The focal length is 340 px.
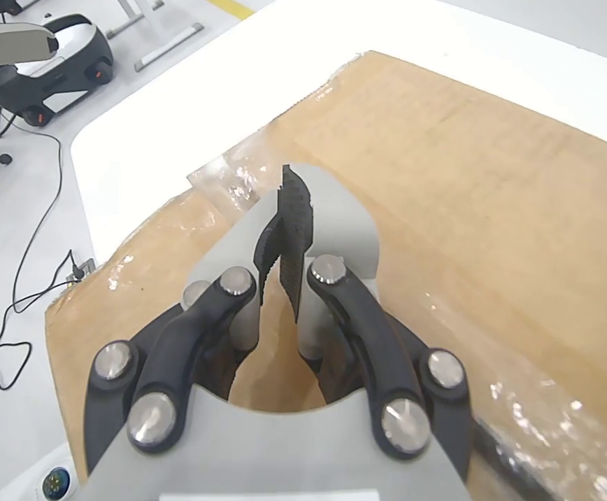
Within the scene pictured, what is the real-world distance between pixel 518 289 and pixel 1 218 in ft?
6.63

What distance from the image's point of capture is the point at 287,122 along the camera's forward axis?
0.17m

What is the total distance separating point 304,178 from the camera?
10.8 centimetres

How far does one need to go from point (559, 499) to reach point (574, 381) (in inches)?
1.18

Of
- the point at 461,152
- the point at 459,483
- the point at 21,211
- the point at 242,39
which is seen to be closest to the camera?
the point at 459,483

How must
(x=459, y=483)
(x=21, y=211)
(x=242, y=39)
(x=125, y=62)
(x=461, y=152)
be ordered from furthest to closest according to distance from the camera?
(x=125, y=62) > (x=21, y=211) > (x=242, y=39) > (x=461, y=152) > (x=459, y=483)

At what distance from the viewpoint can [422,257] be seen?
0.412 feet

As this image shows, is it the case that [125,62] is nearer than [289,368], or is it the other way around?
[289,368]

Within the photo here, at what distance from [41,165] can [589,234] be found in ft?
6.82

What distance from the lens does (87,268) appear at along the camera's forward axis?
1.19 metres

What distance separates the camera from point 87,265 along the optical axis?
1195mm

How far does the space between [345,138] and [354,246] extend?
83mm

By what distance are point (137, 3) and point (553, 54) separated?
1.93 metres

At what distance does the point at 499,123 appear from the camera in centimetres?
14.1

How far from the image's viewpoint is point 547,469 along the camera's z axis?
0.307ft

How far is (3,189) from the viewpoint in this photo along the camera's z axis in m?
1.56

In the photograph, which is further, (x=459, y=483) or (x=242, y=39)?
(x=242, y=39)

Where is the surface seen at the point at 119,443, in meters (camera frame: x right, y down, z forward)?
(-0.031, 0.032, 0.059)

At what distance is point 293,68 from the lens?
45.6 cm

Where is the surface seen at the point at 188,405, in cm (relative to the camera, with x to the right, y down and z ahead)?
(-2.1, 2.8, 6.5)

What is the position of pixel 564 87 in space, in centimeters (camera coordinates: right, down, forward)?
(27.5, -16.7, 32.3)

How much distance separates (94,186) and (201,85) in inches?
8.86
